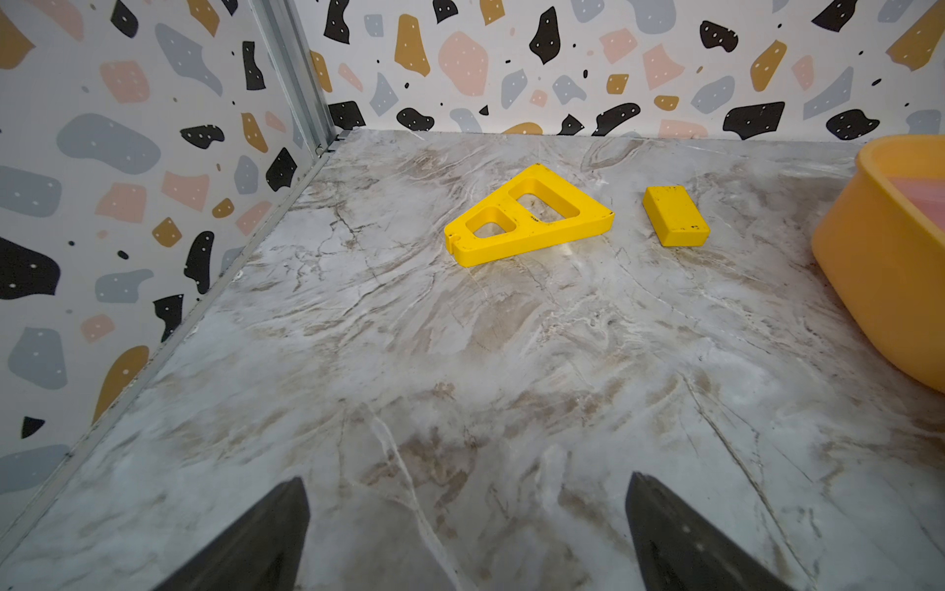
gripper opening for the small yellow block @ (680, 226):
3.6 centimeters
